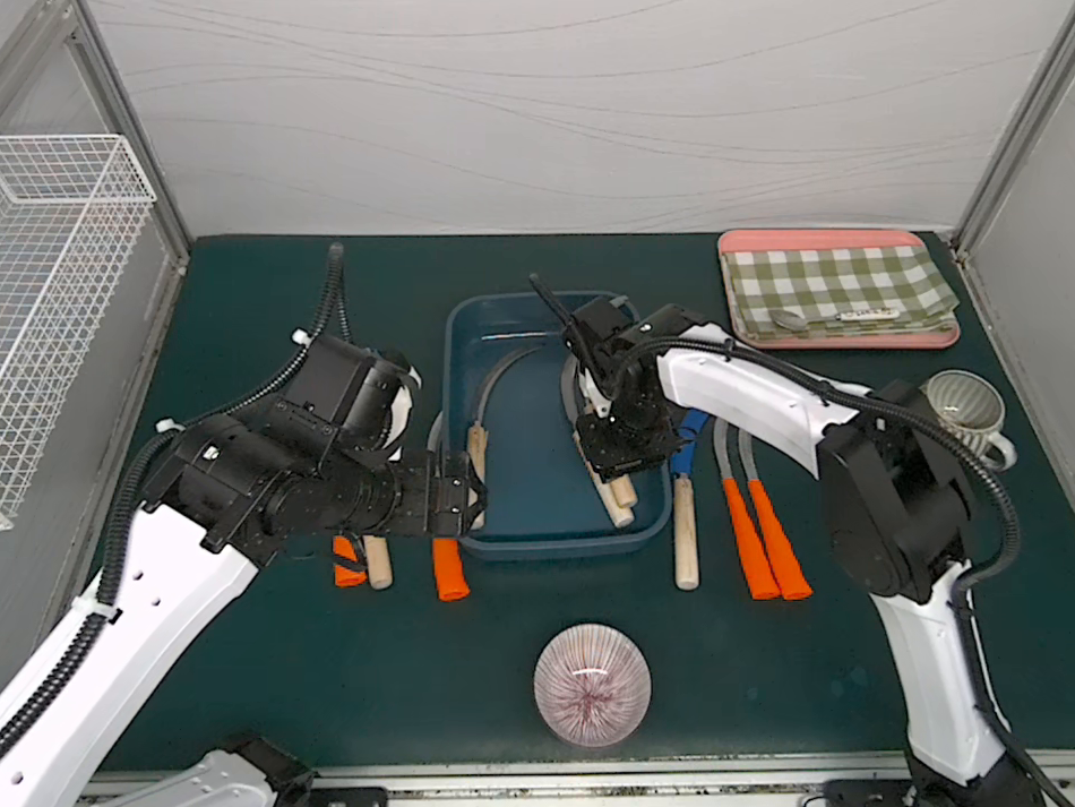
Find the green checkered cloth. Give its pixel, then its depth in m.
(805, 293), 1.168 m
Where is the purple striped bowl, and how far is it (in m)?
(593, 683), 0.825 m
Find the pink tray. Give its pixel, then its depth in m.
(732, 241), 1.215 m
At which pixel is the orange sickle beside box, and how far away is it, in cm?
(450, 576), 89.5 cm
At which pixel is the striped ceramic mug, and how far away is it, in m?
(970, 405), 1.025 m
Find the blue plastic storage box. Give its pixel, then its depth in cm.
(508, 377), 107.9 cm
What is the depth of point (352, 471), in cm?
57.0
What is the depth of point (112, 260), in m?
0.749
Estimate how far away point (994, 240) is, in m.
1.224
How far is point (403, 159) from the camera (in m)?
1.146
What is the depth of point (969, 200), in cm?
122.3
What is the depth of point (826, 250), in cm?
121.6
